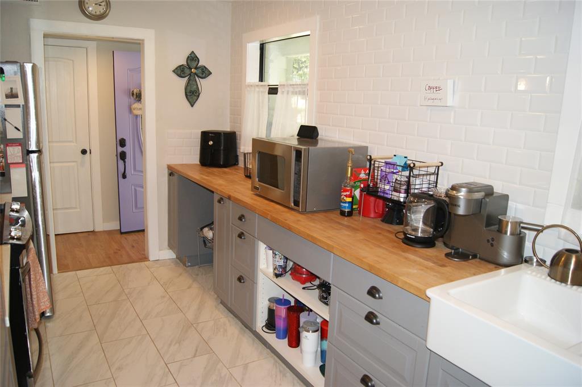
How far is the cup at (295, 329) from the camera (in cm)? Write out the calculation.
Edge pixels: (295, 305), (291, 348)
True size ≈ 26.2 cm
Apparent size = √((295 − 291)² + (348 − 305)²) = 43 px
Focal length ≈ 440 px
Depth = focal length × true size ÷ apparent size = 440 × 26.2 ÷ 43 = 268.1 cm
